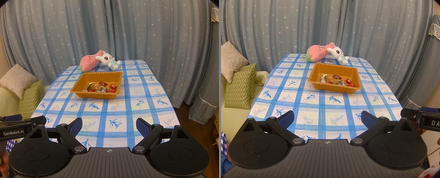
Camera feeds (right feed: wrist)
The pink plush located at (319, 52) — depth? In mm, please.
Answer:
753
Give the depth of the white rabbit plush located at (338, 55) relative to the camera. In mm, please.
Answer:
750
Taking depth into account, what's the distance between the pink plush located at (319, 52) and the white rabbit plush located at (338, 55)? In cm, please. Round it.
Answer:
15
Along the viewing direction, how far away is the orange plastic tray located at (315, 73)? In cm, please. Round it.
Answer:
60
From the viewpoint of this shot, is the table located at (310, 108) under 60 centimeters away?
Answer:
yes
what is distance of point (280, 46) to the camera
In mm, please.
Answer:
943
